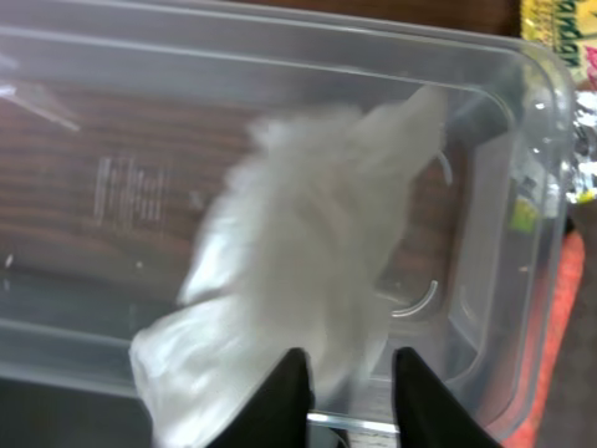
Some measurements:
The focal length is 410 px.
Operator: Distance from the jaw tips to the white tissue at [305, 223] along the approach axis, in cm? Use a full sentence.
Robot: The axial distance from the jaws to the white tissue at [305, 223] is 12.2 centimeters.
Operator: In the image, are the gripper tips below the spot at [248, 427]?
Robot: No.
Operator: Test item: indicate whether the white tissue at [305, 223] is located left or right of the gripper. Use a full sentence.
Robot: The lateral correction needed for the white tissue at [305, 223] is to the left.
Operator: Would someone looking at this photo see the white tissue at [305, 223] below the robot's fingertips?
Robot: No.
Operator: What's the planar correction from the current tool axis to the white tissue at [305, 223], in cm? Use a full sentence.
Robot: Aligning the claw with the white tissue at [305, 223] in gripper coordinates takes 2.4 centimeters left and 2.1 centimeters down.
